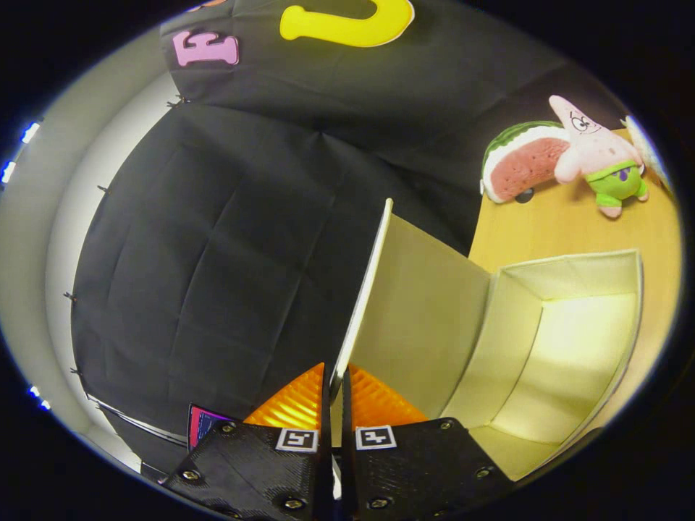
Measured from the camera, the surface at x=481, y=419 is 224 mm away.
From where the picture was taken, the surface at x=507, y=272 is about 251 mm away.
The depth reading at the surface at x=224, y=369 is 698 mm.
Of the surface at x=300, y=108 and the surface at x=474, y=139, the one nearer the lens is the surface at x=474, y=139.
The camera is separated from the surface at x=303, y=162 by 828 mm.
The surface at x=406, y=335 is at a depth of 194 mm.
